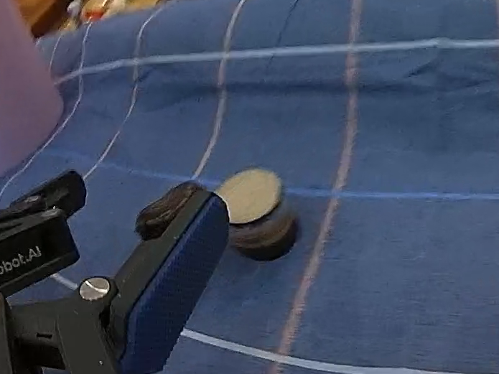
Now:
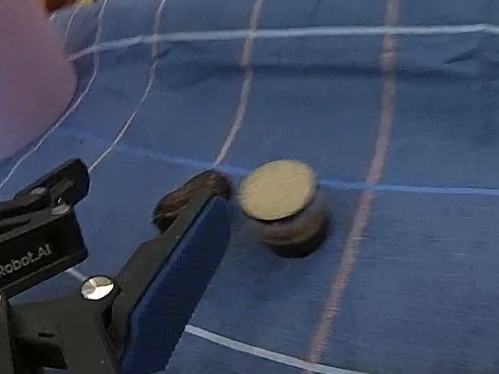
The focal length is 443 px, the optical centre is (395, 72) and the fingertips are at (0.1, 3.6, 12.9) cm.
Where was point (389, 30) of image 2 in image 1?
[352, 48]
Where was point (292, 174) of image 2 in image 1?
[261, 182]
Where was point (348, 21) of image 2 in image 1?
[314, 40]
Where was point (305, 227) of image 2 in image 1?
[273, 230]
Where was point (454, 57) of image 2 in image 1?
[413, 71]
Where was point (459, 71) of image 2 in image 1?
[417, 84]
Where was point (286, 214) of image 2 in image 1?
[254, 218]
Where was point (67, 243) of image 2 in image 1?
[58, 245]
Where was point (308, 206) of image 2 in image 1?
[274, 210]
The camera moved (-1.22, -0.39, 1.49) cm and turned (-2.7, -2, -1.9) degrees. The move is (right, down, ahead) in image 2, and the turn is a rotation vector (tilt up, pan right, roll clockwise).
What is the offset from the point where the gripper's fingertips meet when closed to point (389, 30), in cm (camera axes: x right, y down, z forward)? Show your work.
In image 1: (352, 48)
Lens distortion: small
Corrected for the turn = (352, 48) rotated by (2.7, 2, 1.9) degrees = (369, 26)
Shift in x = 369 - 389 = -20 px
Pixels from centre = 369 - 395 = -26 px
Depth = (focal length * move right - pixels from centre * move ahead) / shift = (443 * (-1.22) - (-26) * 1.49) / (-20) = (-540.46 - (-38.74)) / (-20) = -501.72 / (-20) = 25.1 cm
Right of the camera = (x - centre x) * depth / focal length = (389 - 395) * 25.1 / 443 = -0.3 cm
Down from the camera = (y - centre y) * depth / focal length = (30 - 72) * 25.1 / 443 = -2.4 cm
Offset = (right, down, depth) - fingertips = (-0.3, -2.4, 25.1) - (0.1, 3.6, 12.9) = (-0.4, -6.0, 12.2) cm
Between the fingers? no
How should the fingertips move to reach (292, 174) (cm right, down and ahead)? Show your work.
In image 1: (261, 182)
Lens distortion: too large to triangulate
Estimated depth ≈ 17.9 cm
Right of the camera ≈ -4.3 cm
Down from the camera ≈ 4.3 cm
Offset = (right, down, depth) - fingertips = (-4.3, 4.3, 17.9) - (0.1, 3.6, 12.9) = (-4.4, 0.7, 5.0) cm
Between the fingers? no
